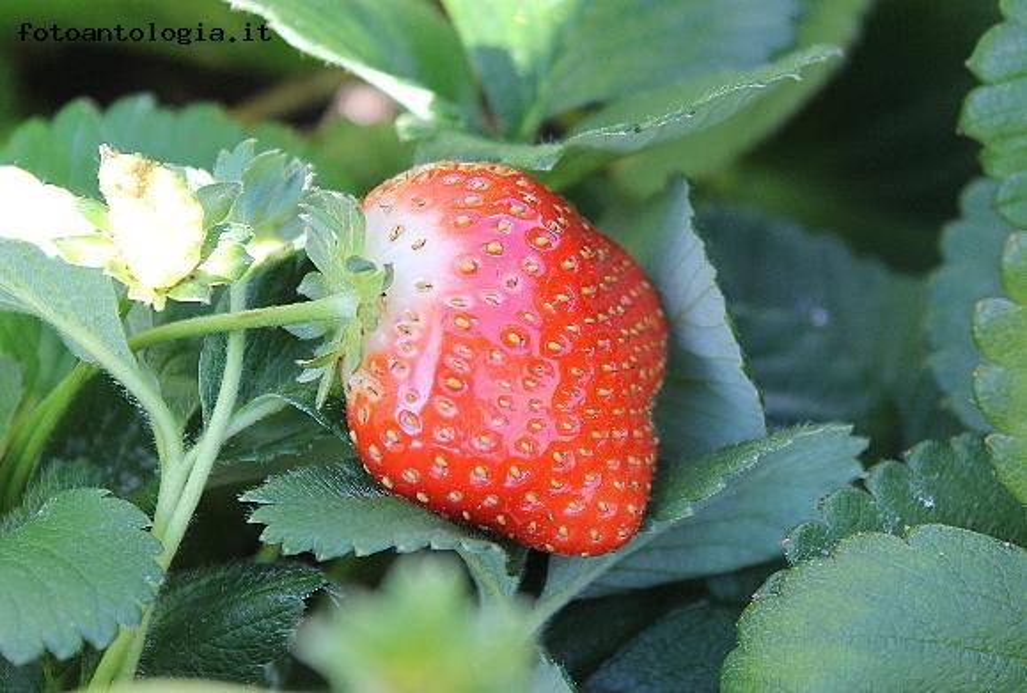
A grasp on the ripe red strawberry @ (509, 362) requires a jaw opening of about 0.030 m.
From the green sepal @ (337, 279) to the ripe red strawberry @ (509, 362) it is 0.017 m.
